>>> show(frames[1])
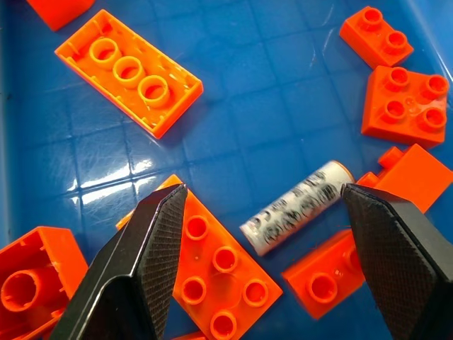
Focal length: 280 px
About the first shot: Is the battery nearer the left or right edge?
Right
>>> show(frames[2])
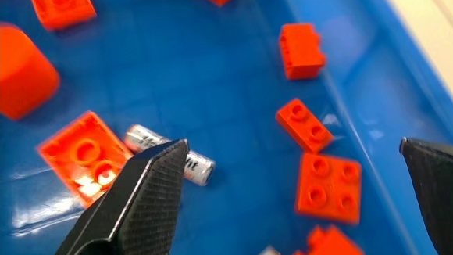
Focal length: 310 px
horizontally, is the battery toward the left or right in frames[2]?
Left
